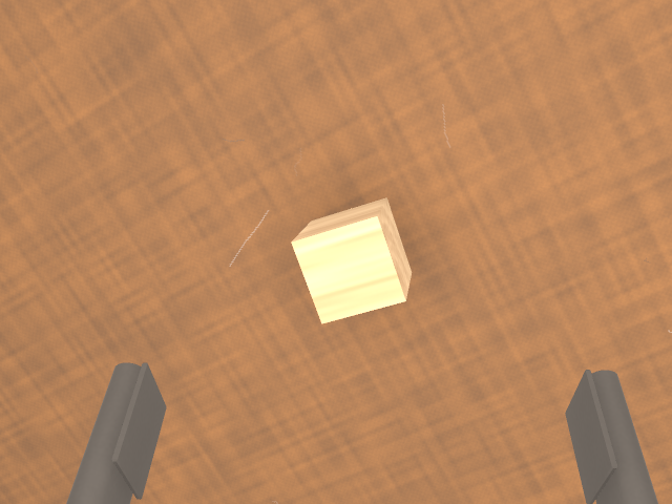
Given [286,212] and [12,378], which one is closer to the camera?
[286,212]

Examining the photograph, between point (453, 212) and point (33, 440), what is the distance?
0.770ft

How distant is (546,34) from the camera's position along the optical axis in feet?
0.715

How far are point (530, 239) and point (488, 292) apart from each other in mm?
28

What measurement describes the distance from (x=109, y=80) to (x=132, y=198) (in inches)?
1.91

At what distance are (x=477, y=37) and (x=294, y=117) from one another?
0.248 feet

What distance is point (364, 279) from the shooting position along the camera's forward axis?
0.222 m

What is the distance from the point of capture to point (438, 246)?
247 millimetres

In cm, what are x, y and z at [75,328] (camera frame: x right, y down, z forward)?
(-11.9, 3.5, 29.0)

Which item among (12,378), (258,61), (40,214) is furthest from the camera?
(12,378)

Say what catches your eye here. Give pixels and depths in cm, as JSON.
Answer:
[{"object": "block", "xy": [354, 261], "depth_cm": 22.1}]

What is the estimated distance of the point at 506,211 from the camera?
23.8 cm

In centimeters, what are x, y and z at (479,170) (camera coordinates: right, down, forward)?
(5.6, -3.2, 23.6)

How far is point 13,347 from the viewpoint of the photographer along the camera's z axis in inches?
11.76

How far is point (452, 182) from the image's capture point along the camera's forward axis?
23.9cm

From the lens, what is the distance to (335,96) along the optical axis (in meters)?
0.238

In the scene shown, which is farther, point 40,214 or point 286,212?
point 40,214

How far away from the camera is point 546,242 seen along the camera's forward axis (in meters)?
0.239
